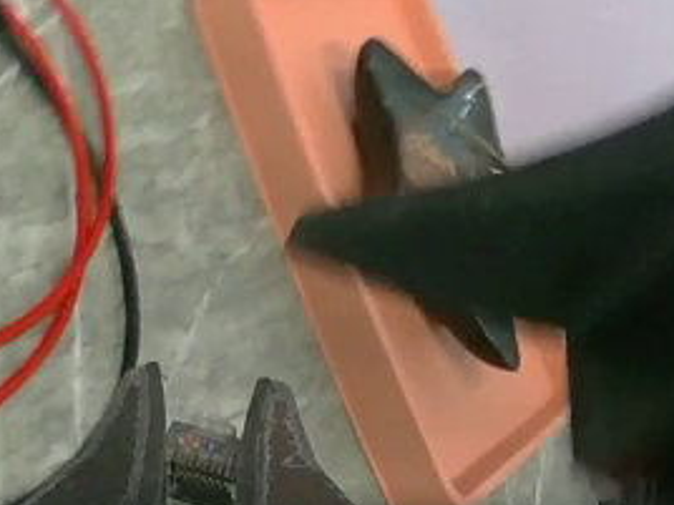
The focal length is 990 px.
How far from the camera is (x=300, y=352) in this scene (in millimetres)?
541

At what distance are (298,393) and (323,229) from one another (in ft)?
1.010

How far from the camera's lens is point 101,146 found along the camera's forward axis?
0.468 meters

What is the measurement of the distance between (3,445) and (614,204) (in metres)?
0.262

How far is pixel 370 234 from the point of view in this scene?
22.7 centimetres

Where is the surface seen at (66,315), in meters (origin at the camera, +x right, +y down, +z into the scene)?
(-0.116, 0.027, 0.413)

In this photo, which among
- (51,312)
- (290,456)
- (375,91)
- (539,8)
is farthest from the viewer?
(539,8)

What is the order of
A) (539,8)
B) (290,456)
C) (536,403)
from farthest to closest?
(539,8), (536,403), (290,456)

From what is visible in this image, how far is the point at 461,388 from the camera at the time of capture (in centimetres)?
63.0

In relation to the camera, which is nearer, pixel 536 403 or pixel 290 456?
pixel 290 456

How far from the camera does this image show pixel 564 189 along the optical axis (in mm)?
214

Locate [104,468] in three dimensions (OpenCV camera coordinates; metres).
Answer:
(-0.025, 0.023, 0.101)

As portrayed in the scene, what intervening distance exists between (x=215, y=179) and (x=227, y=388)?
11.6cm

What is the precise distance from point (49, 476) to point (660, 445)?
0.258m

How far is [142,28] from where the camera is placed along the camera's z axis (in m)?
0.522

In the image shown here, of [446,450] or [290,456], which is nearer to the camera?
[290,456]

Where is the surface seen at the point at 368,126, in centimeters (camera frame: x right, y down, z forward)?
(1.8, -7.5, 60.1)

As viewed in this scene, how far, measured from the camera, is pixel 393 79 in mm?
605

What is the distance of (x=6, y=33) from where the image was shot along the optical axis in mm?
434

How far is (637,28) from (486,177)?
57.9 cm

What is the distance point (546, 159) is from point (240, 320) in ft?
1.023

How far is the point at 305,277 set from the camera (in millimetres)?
553

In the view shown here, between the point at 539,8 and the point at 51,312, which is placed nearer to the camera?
the point at 51,312
